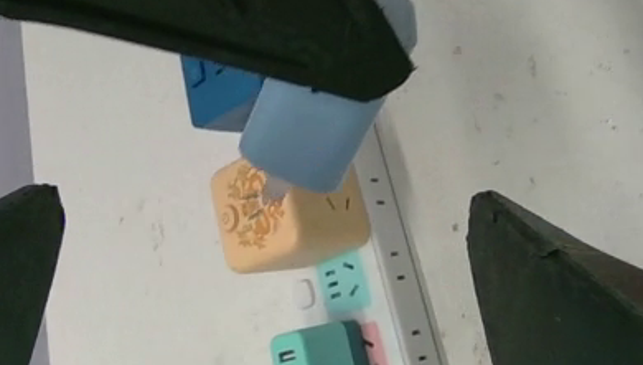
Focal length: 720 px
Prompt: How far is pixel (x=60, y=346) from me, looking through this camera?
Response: 67.9 centimetres.

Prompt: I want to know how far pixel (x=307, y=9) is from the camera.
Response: 13.4 centimetres.

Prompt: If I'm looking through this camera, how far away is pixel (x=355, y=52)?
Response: 13.8 centimetres.

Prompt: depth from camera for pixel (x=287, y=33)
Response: 13.6 centimetres.

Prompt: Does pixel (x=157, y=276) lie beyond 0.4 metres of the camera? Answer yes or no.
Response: Yes.

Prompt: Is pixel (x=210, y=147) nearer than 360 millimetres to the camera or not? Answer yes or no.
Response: No.

